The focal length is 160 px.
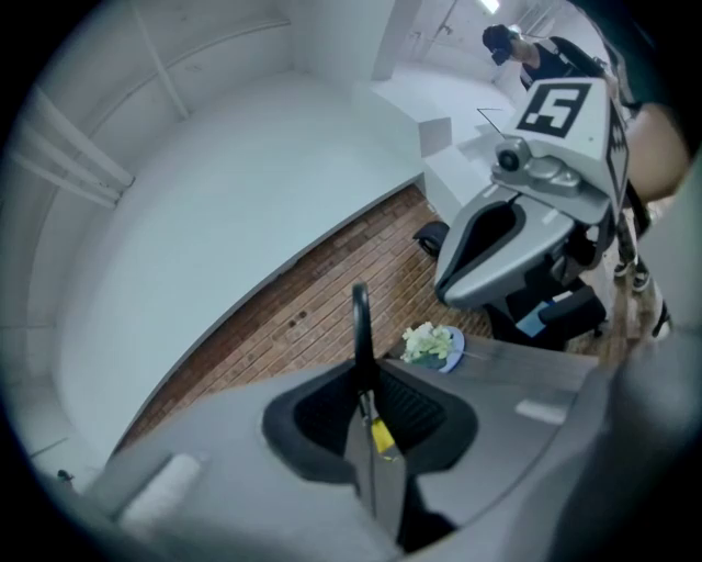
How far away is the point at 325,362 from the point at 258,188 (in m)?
0.958

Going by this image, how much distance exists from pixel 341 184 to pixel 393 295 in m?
0.656

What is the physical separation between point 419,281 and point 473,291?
90.7cm

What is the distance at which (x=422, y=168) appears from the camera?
2.885 ft

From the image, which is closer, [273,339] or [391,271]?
[273,339]

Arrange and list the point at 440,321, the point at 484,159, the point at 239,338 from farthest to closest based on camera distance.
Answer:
the point at 484,159
the point at 440,321
the point at 239,338

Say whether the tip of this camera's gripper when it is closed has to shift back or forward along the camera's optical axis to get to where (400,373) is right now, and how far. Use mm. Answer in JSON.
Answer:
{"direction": "back", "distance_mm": 27}

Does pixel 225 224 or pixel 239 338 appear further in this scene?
pixel 239 338

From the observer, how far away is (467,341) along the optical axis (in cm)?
50.4

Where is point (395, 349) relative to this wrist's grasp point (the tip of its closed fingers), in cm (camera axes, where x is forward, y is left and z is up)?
(71.2, -20.0, -31.8)

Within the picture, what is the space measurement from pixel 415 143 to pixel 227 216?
3.589ft

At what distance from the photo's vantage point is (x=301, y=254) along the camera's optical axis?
2.449ft

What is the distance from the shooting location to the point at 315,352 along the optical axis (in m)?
0.802

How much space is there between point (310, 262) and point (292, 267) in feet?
0.329

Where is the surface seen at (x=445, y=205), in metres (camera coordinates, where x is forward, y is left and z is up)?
(0.945, -0.582, 0.476)

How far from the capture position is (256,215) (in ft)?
2.248

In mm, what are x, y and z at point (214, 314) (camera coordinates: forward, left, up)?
(607, 639, -159)

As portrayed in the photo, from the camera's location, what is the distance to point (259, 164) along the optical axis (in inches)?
28.02

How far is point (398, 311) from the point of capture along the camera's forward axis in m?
0.908

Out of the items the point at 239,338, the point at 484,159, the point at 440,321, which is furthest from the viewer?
the point at 484,159

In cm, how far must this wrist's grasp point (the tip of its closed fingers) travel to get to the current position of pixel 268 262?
70.4

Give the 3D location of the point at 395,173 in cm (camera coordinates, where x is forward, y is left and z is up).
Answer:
(85.3, -22.9, 61.1)

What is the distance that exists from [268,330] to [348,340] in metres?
0.420

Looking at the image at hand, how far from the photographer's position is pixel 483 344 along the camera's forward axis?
44.5 cm

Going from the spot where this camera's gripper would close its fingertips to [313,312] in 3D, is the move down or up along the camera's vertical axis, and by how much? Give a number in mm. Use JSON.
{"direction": "down", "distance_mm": 116}

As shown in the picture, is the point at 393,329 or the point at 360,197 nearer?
the point at 360,197

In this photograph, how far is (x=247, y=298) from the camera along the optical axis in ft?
2.265
